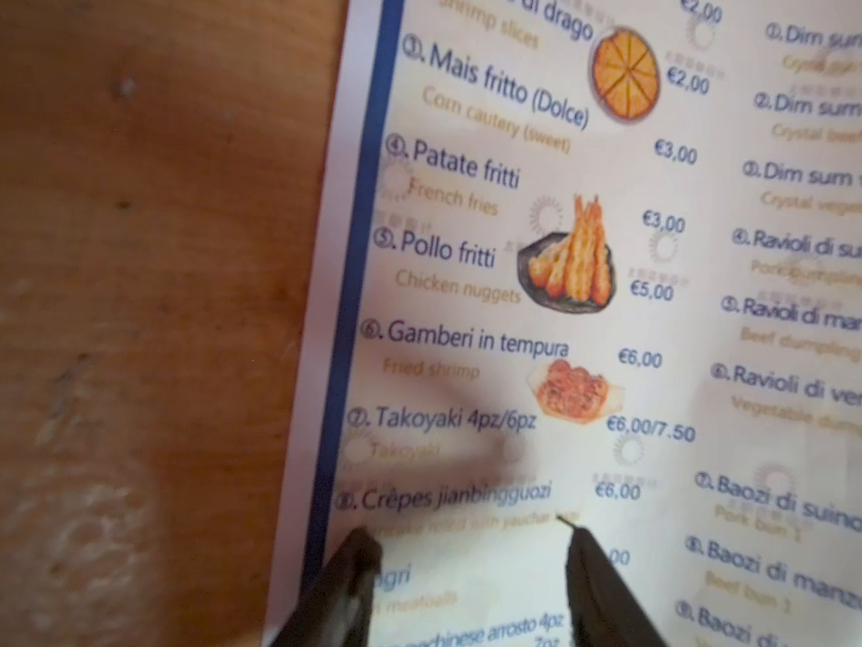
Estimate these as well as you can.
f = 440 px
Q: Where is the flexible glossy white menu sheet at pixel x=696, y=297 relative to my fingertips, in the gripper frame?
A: Right by 6.2 cm, up by 3.6 cm, forward by 4.3 cm.
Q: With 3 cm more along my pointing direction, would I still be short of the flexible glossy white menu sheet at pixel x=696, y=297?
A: Yes.
